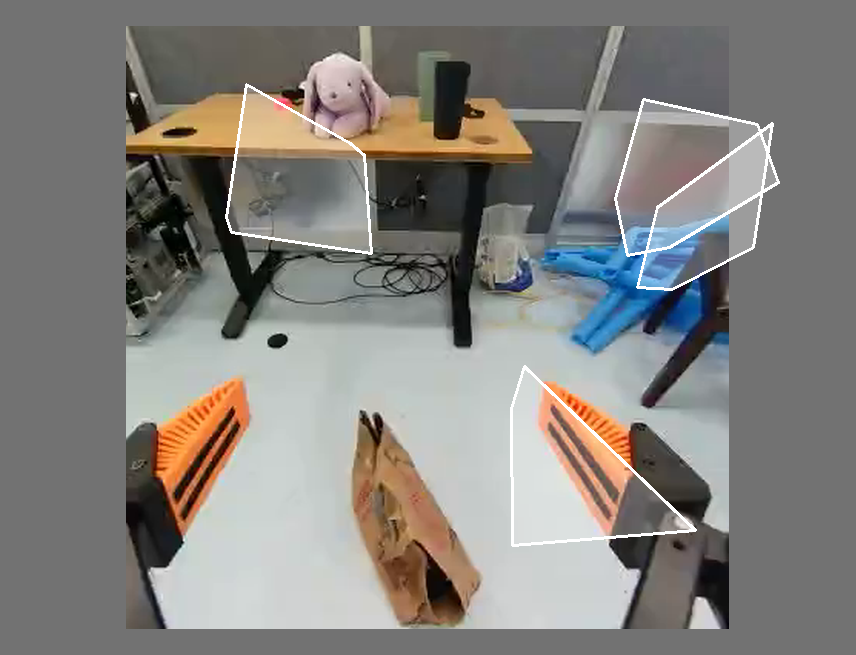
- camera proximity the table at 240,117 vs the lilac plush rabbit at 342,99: lilac plush rabbit
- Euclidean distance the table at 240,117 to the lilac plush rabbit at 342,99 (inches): 16.0
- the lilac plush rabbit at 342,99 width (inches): 8.2
